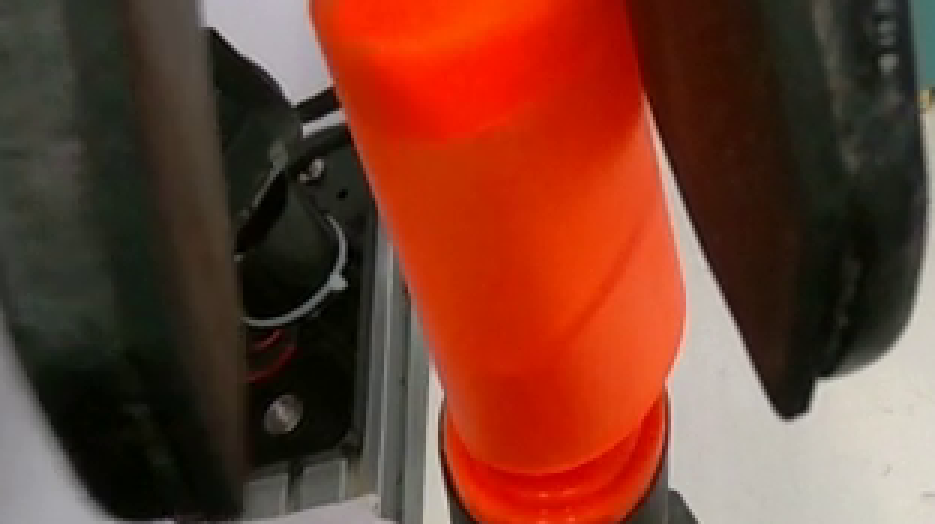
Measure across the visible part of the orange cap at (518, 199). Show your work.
True span: about 1.7 cm
Edge pixels: (389, 225), (656, 172)
Apparent span = sqrt((656 - 389)^2 + (225 - 172)^2) = 272 px
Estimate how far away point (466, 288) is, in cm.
7.1
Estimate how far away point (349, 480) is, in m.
0.513
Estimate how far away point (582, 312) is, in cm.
7.4
